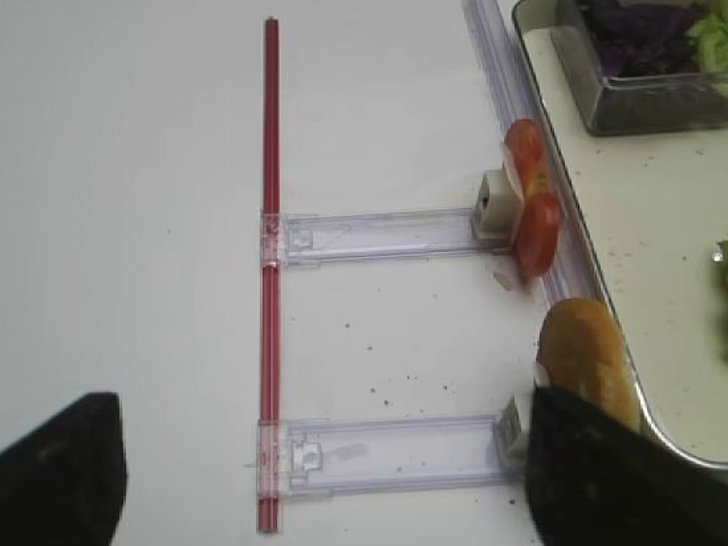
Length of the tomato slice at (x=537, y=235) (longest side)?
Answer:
approx. 4.8 cm
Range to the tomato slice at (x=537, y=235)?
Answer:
approx. 34.3 cm
